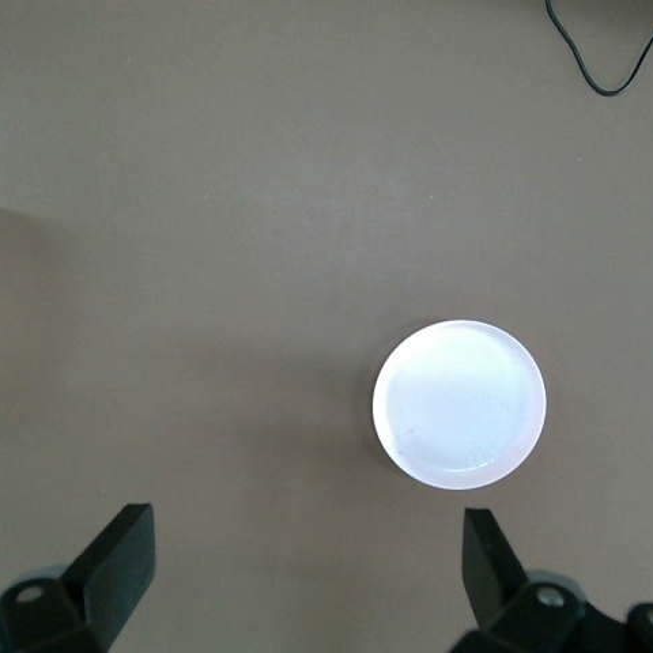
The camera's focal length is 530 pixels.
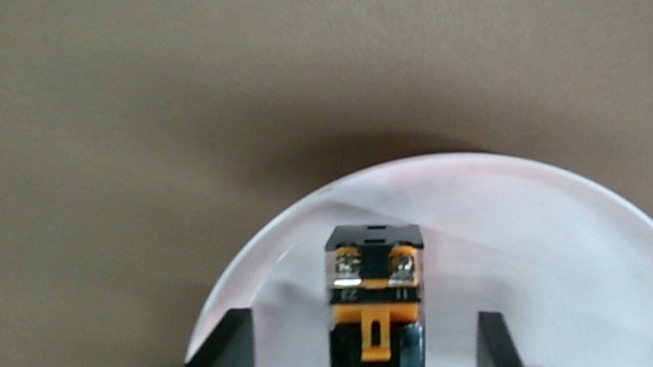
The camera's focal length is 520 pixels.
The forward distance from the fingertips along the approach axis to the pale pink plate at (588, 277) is 0.020 m.
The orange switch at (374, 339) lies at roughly 0.154 m from the camera.
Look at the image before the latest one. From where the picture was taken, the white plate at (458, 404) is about 0.579 m away.
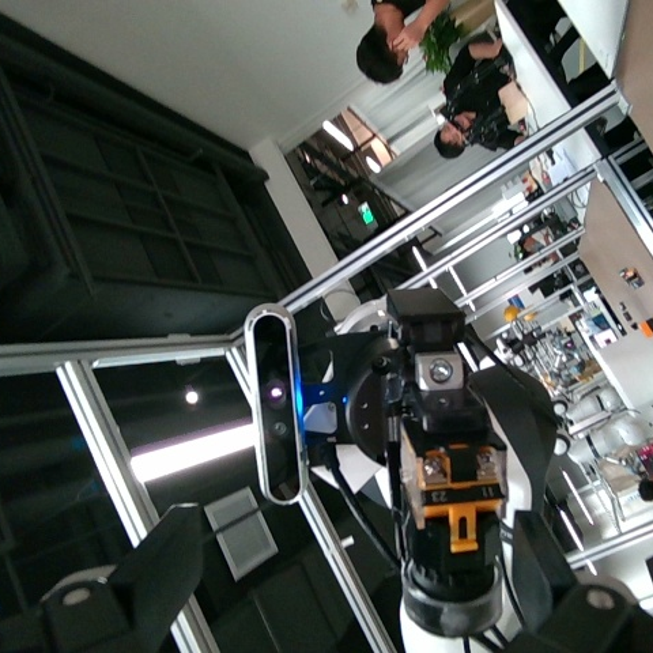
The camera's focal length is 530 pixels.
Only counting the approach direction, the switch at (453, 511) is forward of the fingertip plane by 0.053 m.
